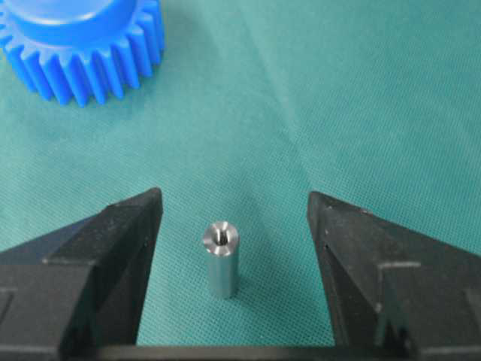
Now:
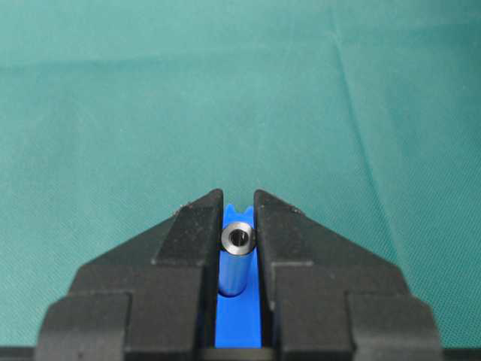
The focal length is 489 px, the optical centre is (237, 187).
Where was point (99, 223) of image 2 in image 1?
out of view
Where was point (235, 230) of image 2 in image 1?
moved
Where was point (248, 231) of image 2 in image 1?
moved
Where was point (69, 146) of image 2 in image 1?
out of view
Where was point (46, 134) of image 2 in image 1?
out of view
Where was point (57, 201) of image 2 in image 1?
out of view
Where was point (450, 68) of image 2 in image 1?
out of view
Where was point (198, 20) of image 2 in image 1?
out of view
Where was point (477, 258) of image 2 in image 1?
out of view
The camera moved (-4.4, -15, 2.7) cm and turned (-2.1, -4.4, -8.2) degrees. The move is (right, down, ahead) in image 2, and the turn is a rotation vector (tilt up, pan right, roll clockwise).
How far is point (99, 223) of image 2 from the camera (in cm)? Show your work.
In image 1: out of view, so can't triangulate
Depth ≈ 25.4 cm
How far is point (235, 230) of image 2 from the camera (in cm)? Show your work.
In image 1: it moved, so can't triangulate
Depth ≈ 13.9 cm
